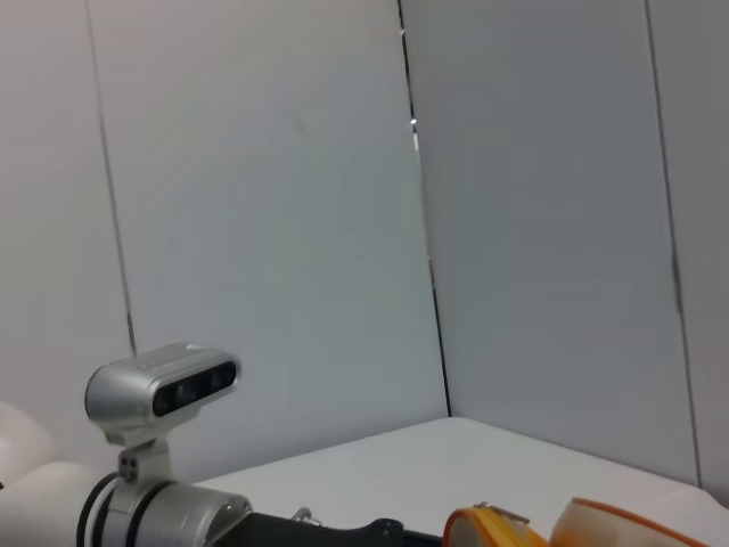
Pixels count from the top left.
Along the viewing direction, how far away is the point at (286, 507)?
27.2 inches
Checking: how far is the point at (134, 307) from the point at (515, 143)?
18.7 inches
depth from camera for the point at (515, 143)
30.5 inches
From the camera, how far is the point at (499, 399)?
34.0 inches
Please tell me the depth of the point at (469, 149) as seen from the camera.
33.5 inches
